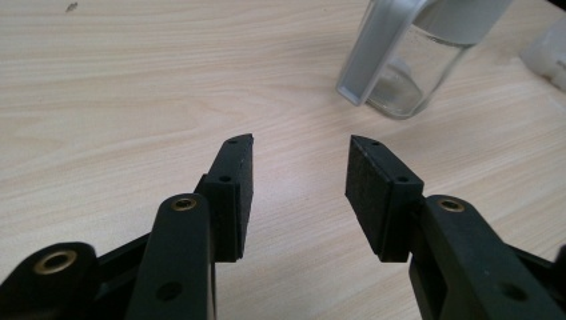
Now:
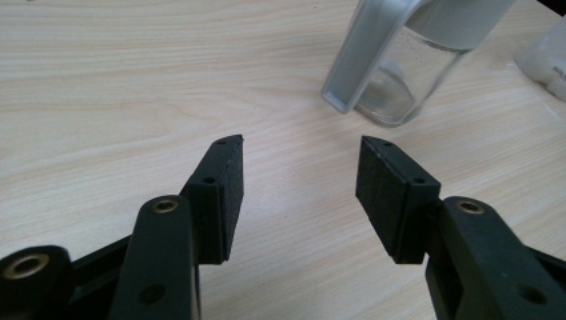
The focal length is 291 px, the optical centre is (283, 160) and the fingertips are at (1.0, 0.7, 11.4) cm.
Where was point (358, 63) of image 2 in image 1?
[370, 59]
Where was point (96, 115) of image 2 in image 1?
[134, 111]
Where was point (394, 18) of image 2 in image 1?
[403, 17]
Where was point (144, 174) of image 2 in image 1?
[179, 161]
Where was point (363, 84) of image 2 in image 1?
[374, 80]
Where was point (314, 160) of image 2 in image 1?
[331, 149]
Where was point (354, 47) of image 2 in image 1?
[366, 44]
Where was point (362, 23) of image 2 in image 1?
[373, 22]
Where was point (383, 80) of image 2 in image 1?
[392, 76]
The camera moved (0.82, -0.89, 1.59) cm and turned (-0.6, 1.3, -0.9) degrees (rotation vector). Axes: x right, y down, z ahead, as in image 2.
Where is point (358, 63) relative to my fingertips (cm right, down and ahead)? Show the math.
In image 1: (370, 59)
Lens distortion: small
With the camera's turn undone = (370, 59) rotated by (0.6, -1.3, 0.9) degrees = (365, 58)
Parallax in x = 365 - 358 = 7 px, too small to triangulate
Estimated depth ≈ 15.6 cm
Right of the camera = (x - centre x) × depth / focal length = (358 - 283) × 15.6 / 291 = 4.0 cm
Down from the camera = (y - centre y) × depth / focal length = (63 - 160) × 15.6 / 291 = -5.2 cm
Offset = (right, down, depth) - fingertips = (4.0, -5.2, 15.6) - (1.0, 0.7, 11.4) = (3.0, -5.9, 4.2) cm
Would closing now pinch that exact spot? no
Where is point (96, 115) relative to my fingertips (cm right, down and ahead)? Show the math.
In image 1: (134, 111)
Lens distortion: small
With the camera's turn undone = (134, 111) rotated by (0.6, -1.3, 0.9) degrees = (126, 105)
Parallax in x = 126 - 96 = 30 px
Pixels from centre = 126 - 283 = -157 px
Depth = (focal length × move right - pixels from centre × move ahead) / parallax = (291 × 0.82 - (-157) × 1.59) / 30 = (238.62 - (-249.63)) / 30 = 488.25 / 30 = 16.3 cm
Right of the camera = (x - centre x) × depth / focal length = (96 - 283) × 16.3 / 291 = -10.5 cm
Down from the camera = (y - centre y) × depth / focal length = (115 - 160) × 16.3 / 291 = -2.5 cm
Offset = (right, down, depth) - fingertips = (-10.5, -2.5, 16.3) - (1.0, 0.7, 11.4) = (-11.5, -3.2, 4.9) cm
Would closing now pinch that exact spot? no
